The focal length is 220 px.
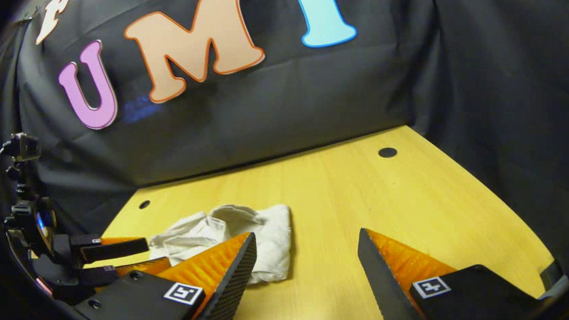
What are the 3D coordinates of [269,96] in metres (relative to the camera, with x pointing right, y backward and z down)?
(-0.047, -0.609, -0.210)

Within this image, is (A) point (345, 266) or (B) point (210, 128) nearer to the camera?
(A) point (345, 266)

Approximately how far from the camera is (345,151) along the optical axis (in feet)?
2.148

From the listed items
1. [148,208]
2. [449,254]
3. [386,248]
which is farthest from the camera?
[148,208]

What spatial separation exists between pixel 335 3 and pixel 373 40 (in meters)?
0.174

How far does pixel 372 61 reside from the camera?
0.545 meters

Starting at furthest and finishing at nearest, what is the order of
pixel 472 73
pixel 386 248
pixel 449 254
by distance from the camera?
1. pixel 472 73
2. pixel 449 254
3. pixel 386 248

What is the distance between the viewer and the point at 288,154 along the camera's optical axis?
751 millimetres

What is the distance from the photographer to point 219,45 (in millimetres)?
533

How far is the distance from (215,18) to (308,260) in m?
0.726

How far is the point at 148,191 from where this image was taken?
814 mm

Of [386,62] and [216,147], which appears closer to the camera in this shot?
[386,62]

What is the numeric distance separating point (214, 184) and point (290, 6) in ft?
2.230

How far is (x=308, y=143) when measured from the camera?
70.7cm

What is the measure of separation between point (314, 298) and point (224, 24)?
0.758 meters

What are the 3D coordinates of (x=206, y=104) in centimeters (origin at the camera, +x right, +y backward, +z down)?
(-24.5, -62.8, -18.9)

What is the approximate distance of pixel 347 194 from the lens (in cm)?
48.5

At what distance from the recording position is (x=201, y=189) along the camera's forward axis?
2.321 ft

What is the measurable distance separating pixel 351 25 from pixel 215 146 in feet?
2.001

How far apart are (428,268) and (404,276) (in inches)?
0.65

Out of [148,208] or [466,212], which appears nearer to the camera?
[466,212]

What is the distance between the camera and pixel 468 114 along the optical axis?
519 mm

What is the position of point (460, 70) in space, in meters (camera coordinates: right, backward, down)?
(0.570, -0.476, -0.322)
